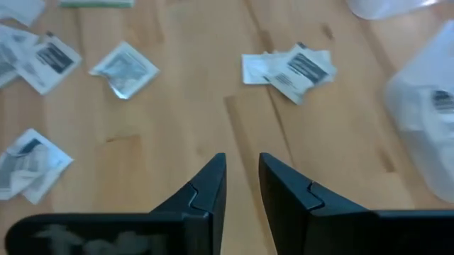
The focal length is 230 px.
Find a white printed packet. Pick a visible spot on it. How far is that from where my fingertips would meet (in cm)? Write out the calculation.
Where the fingertips would meet: at (248, 165), depth ≈ 10.9 cm
White printed packet: at (128, 70), depth ≈ 23.9 cm
Forward = object depth − fingertip depth = 23.9 − 10.9 = 13.0 cm
Right of the fingertips ≈ -11.1 cm
Down from the fingertips ≈ -7.6 cm
Total distance = √(forward² + right² + down²) = √(13.0² + (-11.1)² + (-7.6)²) = 18.7 cm
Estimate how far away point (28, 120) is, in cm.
23.0
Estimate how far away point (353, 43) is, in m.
0.241
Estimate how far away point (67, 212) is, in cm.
20.5
